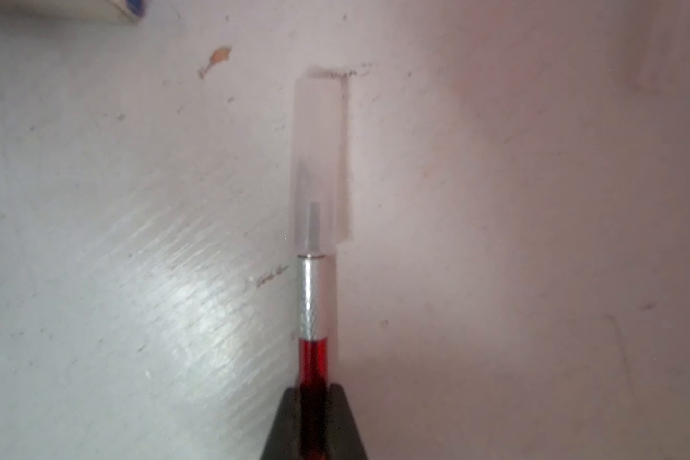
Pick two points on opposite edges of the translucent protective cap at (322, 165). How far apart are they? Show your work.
Real size: about 1.3 cm
Endpoints: (292, 164), (340, 166)
Size in the image = sqrt((340 - 292)^2 + (166 - 164)^2) = 48 px
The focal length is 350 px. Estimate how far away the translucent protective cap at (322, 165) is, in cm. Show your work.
Depth = focal length * real size / size in the image = 350 * 1.3 / 48 = 9.5 cm
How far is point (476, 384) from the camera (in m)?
0.096
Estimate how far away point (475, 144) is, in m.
0.092
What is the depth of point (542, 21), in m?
0.090
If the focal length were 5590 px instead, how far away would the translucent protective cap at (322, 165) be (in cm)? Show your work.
Depth = focal length * real size / size in the image = 5590 * 1.3 / 48 = 151.4 cm
